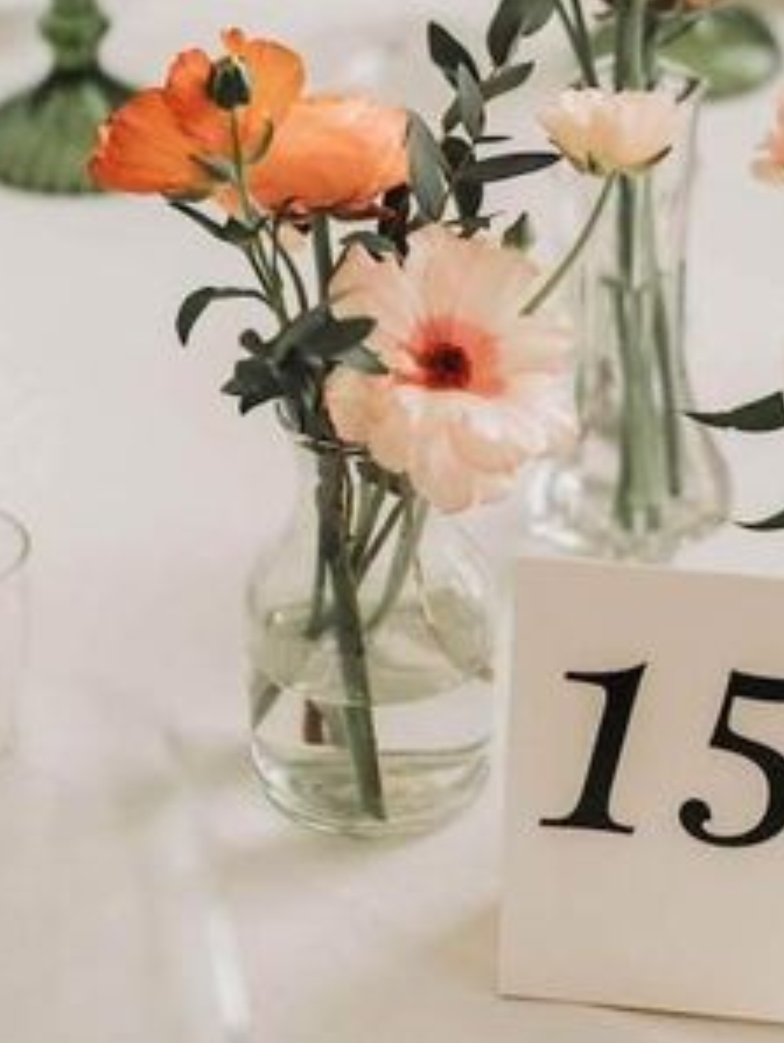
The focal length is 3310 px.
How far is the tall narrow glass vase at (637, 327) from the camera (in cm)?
104.2
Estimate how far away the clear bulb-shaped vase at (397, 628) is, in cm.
91.1
